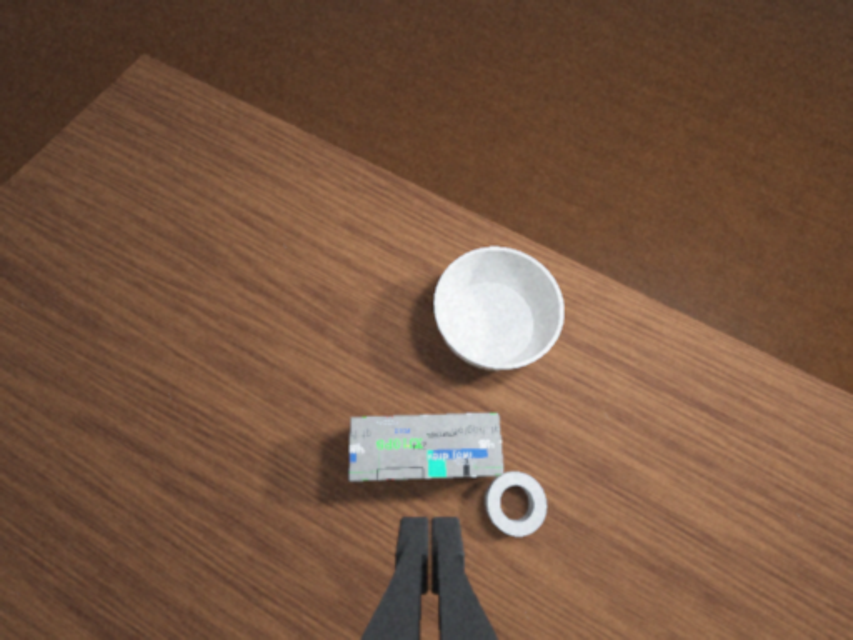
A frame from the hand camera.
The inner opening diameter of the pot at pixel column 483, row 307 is 12 cm.
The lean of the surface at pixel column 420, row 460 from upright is 90°.
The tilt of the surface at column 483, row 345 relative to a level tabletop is 0°.
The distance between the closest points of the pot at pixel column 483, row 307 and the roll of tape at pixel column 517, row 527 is 9 cm.
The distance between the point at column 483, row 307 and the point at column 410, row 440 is 17 cm.
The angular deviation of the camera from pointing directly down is 19°.
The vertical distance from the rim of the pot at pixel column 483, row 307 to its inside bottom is 5 cm.
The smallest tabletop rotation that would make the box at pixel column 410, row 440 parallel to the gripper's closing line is 2°.
